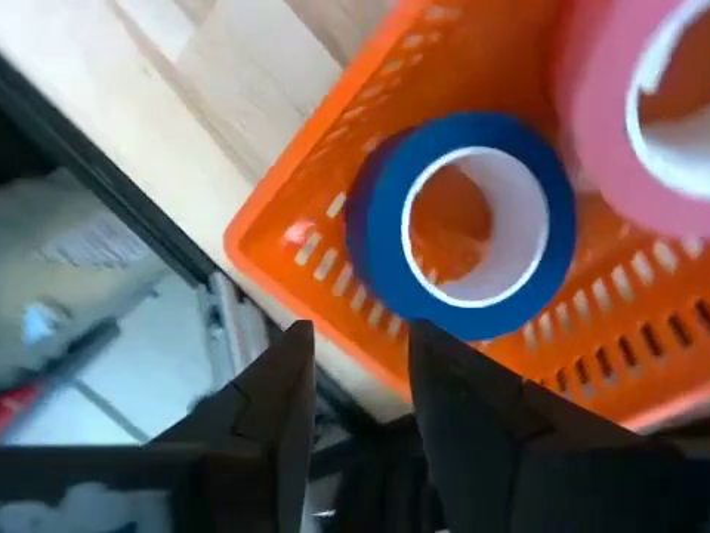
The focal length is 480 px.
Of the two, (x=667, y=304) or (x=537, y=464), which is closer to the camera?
(x=537, y=464)

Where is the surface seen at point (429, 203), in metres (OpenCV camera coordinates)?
(0.024, -0.021, 0.161)

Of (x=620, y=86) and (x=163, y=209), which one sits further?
(x=163, y=209)

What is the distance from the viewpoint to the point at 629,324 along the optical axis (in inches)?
5.61

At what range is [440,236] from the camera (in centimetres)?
16.6

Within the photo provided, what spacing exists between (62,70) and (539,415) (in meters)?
0.189

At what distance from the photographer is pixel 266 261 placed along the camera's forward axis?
13.2 centimetres

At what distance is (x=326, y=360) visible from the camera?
0.716 feet

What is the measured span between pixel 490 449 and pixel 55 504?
56mm

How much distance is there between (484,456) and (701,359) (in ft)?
0.261

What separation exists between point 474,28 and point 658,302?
9.1cm

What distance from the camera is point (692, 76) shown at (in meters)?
0.129

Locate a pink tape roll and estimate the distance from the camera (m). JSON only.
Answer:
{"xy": [684, 102], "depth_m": 0.132}

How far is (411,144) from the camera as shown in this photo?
0.423 feet

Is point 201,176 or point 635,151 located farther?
point 201,176

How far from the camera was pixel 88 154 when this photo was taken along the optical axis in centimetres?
18.3

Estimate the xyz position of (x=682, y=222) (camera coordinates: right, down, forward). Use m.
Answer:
(0.070, -0.009, 0.107)

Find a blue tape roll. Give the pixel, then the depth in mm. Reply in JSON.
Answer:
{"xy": [463, 218], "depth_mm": 163}

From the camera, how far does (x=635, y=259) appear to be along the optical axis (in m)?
0.153
